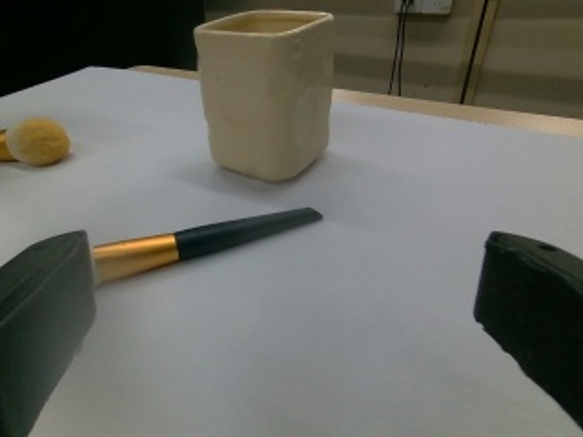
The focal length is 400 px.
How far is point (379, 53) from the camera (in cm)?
140.3
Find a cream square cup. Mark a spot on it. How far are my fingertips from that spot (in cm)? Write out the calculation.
Where the fingertips would meet: at (278, 240), depth ≈ 11.2 cm
Cream square cup: at (265, 50), depth ≈ 24.3 cm
Forward = object depth - fingertip depth = 24.3 - 11.2 = 13.1 cm
Right of the fingertips ≈ 0.2 cm
Down from the fingertips ≈ -11.0 cm
Total distance = √(forward² + right² + down²) = √(13.1² + 0.2² + (-11.0)²) = 17.1 cm
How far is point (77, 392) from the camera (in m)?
0.17
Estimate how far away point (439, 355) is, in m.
0.17
